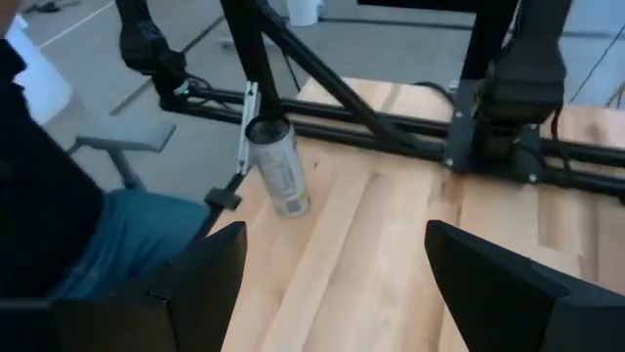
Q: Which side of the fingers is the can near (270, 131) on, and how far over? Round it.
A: Something like 6 centimetres left.
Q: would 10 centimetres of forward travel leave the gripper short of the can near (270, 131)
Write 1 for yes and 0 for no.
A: 1
